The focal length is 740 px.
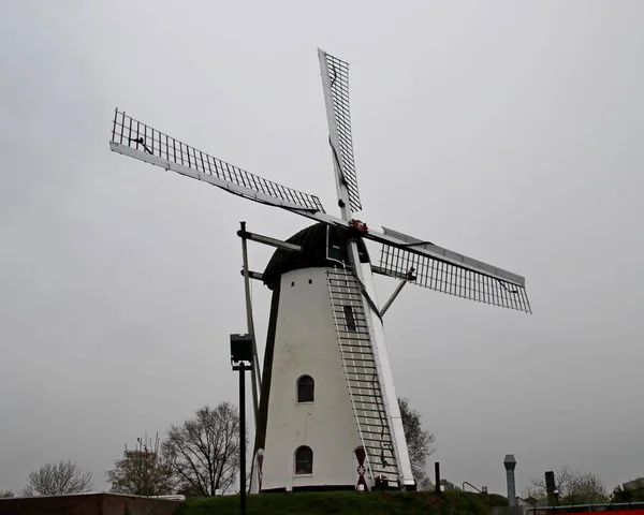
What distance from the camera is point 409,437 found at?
51.2 m

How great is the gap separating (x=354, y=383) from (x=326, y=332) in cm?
185

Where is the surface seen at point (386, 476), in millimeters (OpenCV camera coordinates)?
(1730, 5849, 19812)

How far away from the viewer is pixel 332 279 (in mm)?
21953

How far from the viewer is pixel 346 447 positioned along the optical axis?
67.2ft

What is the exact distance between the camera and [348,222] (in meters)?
23.1

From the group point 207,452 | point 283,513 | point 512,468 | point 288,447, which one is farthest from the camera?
point 207,452

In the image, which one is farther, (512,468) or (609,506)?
(609,506)

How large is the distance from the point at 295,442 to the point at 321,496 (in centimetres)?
305

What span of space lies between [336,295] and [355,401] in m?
3.26

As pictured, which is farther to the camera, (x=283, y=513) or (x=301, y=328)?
(x=301, y=328)

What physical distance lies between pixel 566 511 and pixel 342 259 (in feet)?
34.1

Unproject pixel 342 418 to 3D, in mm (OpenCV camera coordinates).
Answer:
(585, 4515, 20781)

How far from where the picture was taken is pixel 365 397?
20.8m

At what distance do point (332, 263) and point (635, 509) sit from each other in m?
10.6

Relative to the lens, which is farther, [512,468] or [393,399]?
[393,399]

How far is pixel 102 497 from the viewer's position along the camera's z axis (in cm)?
1398

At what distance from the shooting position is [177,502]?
1773cm

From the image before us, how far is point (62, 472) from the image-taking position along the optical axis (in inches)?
1682

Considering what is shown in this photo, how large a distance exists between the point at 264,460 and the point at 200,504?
374 cm

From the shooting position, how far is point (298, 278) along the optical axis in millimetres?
22828

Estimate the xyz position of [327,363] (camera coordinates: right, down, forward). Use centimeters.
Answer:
(17, 306, 2153)

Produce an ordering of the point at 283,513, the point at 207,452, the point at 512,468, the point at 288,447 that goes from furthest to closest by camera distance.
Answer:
the point at 207,452 > the point at 288,447 > the point at 283,513 > the point at 512,468
